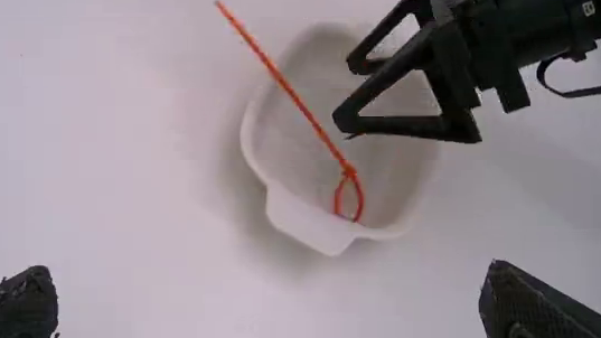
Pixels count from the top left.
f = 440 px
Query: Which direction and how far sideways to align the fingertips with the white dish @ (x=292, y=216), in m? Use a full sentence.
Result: Centering the tool tip on the white dish @ (x=292, y=216) calls for a sideways translation of 0.015 m right.
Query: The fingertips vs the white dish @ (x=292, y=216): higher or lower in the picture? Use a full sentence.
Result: In the picture, the fingertips appear lower than the white dish @ (x=292, y=216).
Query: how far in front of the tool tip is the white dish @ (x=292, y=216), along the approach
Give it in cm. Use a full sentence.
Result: The gripper's remaining advance to be level with the white dish @ (x=292, y=216) is 15.2 cm.
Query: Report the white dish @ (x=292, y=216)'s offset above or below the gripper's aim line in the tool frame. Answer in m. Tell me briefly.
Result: Shift 0.098 m down.
